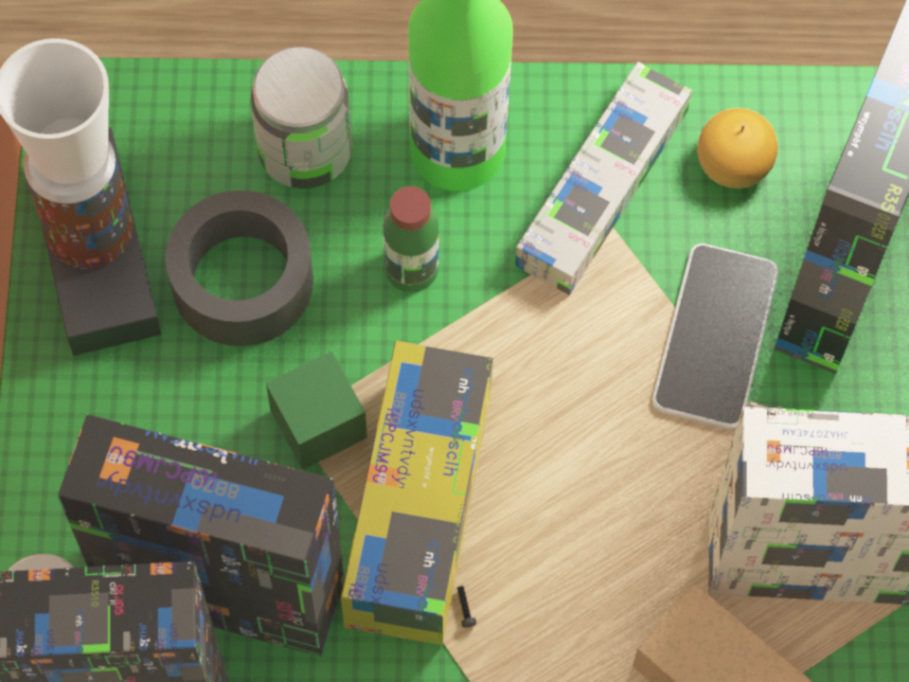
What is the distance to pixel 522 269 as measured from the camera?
75.27 inches

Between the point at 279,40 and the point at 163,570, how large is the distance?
4.751 feet

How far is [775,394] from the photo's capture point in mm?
1876

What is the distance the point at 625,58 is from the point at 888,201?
1.262 metres

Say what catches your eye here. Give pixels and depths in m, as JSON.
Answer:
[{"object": "box", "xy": [602, 178], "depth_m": 1.905}]

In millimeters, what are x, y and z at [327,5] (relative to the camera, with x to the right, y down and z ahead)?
(-150, -396, 2894)

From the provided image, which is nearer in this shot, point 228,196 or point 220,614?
point 220,614

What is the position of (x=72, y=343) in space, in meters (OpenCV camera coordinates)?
(-0.290, 0.002, 1.861)

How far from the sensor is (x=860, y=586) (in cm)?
177.5

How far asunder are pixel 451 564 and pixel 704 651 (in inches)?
7.50

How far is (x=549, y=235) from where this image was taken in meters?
1.885

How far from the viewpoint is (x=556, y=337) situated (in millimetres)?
1891

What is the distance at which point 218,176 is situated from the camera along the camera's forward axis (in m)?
1.944

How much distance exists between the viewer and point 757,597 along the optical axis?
5.941 ft

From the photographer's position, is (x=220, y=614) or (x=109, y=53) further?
(x=109, y=53)

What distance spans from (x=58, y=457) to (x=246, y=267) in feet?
0.688

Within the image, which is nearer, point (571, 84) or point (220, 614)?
point (220, 614)

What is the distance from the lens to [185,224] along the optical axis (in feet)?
6.150
